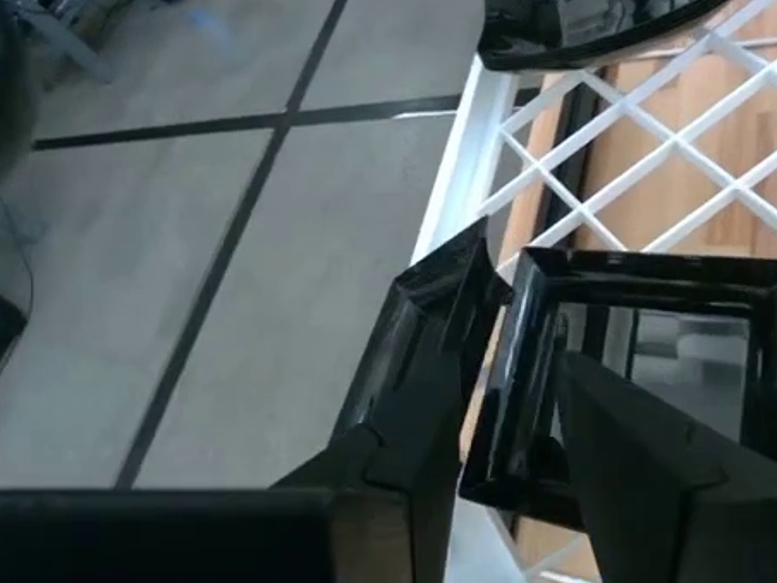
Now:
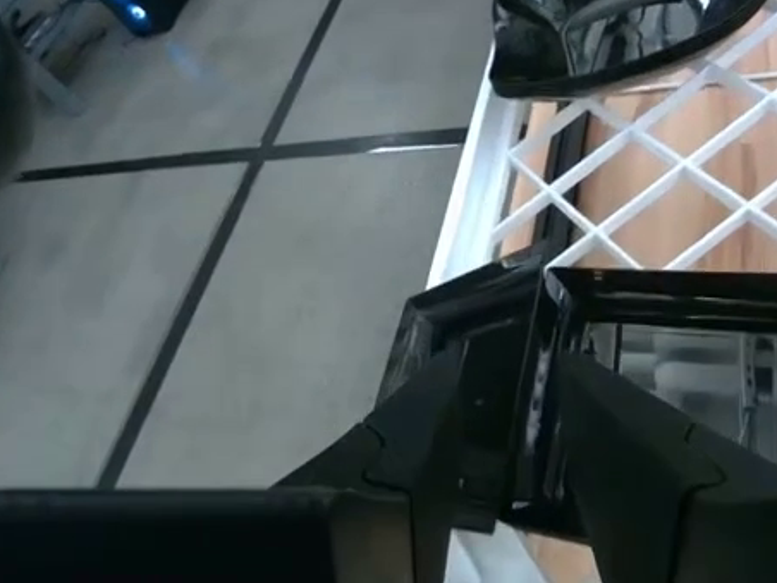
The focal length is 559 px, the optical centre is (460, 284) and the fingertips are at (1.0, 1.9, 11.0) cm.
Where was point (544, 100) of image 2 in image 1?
[537, 72]
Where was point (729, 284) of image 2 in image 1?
[702, 268]
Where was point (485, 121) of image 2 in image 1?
[477, 95]
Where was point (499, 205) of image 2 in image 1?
[488, 181]
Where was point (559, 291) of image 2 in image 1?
[534, 272]
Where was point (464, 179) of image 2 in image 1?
[453, 156]
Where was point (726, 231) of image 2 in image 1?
[712, 209]
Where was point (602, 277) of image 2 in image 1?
[575, 259]
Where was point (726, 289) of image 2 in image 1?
[698, 273]
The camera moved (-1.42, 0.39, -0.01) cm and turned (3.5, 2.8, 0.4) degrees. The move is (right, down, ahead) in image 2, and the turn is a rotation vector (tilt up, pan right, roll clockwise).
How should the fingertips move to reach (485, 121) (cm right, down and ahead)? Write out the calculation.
Match in image 1: (477, 95)
Lens distortion: small
Corrected for the turn = (477, 95) rotated by (-3.5, -2.8, -0.4) degrees = (448, 132)
Shift in x = 448 - 485 = -37 px
Pixels from centre = 448 - 460 = -12 px
Depth = (focal length × move right - pixels from centre × move ahead) / shift = (559 × (-1.42) - (-12) × (-0.01)) / (-37) = (-793.78 - 0.12) / (-37) = -793.9 / (-37) = 21.5 cm
Right of the camera = (x - centre x) × depth / focal length = (485 - 460) × 21.5 / 559 = 1.0 cm
Down from the camera = (y - centre y) × depth / focal length = (121 - 284) × 21.5 / 559 = -6.3 cm
From the fingertips = (right, down, depth) - fingertips = (1.0, -6.3, 21.5) - (1.0, 1.9, 11.0) = (0.0, -8.2, 10.5) cm
Between the fingers? no
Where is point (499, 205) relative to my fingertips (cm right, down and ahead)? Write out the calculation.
Match in image 1: (488, 181)
Lens distortion: small
Corrected for the turn = (488, 181) rotated by (-3.5, -2.8, -0.4) degrees = (460, 216)
Shift in x = 460 - 499 = -39 px
Pixels from centre = 460 - 460 = 0 px
Depth = (focal length × move right - pixels from centre × move ahead) / shift = (559 × (-1.42) - 0 × (-0.01)) / (-39) = (-793.78 - 0) / (-39) = -793.78 / (-39) = 20.4 cm
Right of the camera = (x - centre x) × depth / focal length = (499 - 460) × 20.4 / 559 = 1.4 cm
Down from the camera = (y - centre y) × depth / focal length = (205 - 284) × 20.4 / 559 = -2.9 cm
From the fingertips = (right, down, depth) - fingertips = (1.4, -2.9, 20.4) - (1.0, 1.9, 11.0) = (0.4, -4.8, 9.4) cm
Between the fingers? no
